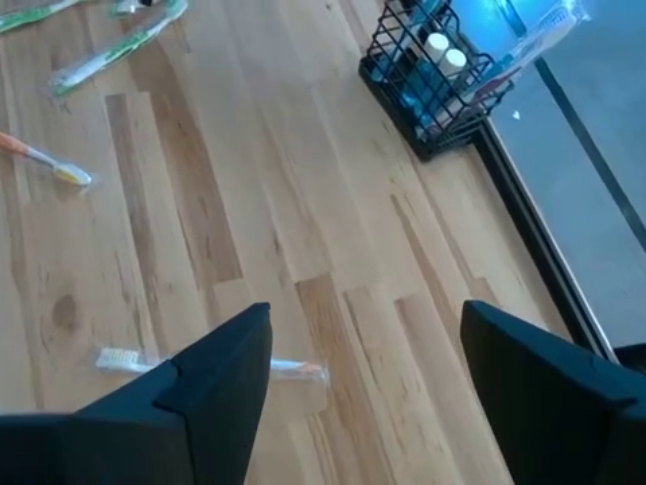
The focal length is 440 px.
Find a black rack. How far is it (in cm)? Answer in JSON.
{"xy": [439, 123], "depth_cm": 48.5}
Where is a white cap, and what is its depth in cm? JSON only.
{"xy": [436, 46], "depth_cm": 45.7}
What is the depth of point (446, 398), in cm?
41.7
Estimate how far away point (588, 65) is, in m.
2.09
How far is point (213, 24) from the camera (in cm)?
52.8
